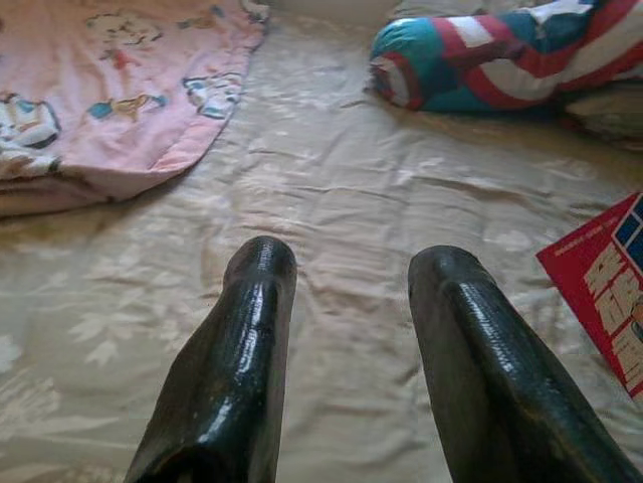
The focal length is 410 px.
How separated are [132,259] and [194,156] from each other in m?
0.23

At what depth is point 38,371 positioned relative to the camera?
1.298ft

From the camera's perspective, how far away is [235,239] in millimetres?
571

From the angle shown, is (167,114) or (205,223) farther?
(167,114)

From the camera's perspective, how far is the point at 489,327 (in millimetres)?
66

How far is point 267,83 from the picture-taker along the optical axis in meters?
0.94

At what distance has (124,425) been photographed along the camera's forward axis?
0.37 meters

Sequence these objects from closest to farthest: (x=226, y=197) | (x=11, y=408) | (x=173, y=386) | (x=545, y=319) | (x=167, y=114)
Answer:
(x=173, y=386), (x=11, y=408), (x=545, y=319), (x=226, y=197), (x=167, y=114)

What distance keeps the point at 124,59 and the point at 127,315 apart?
667 millimetres

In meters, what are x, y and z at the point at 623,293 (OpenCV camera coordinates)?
(0.180, 0.031, 0.240)

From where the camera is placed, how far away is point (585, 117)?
89.0cm

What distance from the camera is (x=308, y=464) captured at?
1.221 feet

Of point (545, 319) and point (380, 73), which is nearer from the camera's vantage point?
point (545, 319)

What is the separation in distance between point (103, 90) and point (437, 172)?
2.153ft

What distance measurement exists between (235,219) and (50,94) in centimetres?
44.2

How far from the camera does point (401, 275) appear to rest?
573mm

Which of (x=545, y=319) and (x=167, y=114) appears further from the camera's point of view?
(x=167, y=114)

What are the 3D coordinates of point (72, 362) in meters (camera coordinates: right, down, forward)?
(-0.253, 0.122, 0.406)

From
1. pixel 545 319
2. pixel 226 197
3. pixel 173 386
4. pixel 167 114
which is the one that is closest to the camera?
pixel 173 386

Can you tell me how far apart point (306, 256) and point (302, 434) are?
0.805 feet

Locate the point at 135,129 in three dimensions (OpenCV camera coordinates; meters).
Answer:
(-0.322, -0.192, 0.687)

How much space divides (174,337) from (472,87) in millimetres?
792

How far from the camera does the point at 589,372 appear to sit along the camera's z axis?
0.49 meters
